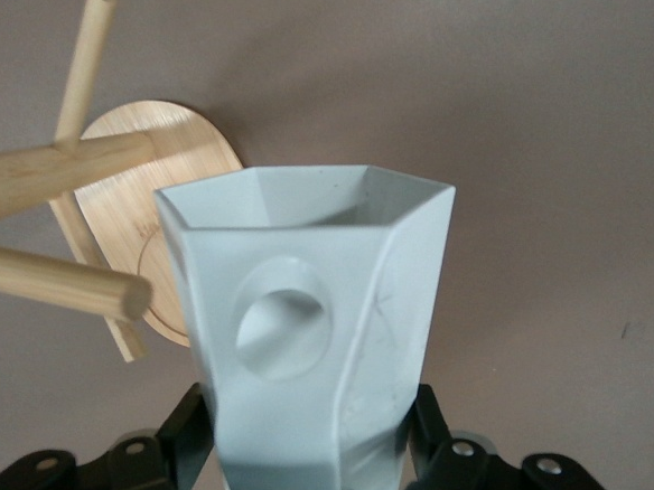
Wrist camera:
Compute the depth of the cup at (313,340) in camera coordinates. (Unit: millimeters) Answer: 110 millimeters.
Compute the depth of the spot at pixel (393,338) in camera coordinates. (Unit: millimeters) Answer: 118 millimeters.
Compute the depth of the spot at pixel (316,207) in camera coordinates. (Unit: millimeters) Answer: 174 millimeters.
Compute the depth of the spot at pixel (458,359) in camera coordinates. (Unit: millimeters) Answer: 432 millimeters.
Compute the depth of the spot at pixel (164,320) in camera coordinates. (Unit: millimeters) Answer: 381 millimeters.
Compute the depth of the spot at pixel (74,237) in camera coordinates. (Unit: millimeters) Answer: 204 millimeters.
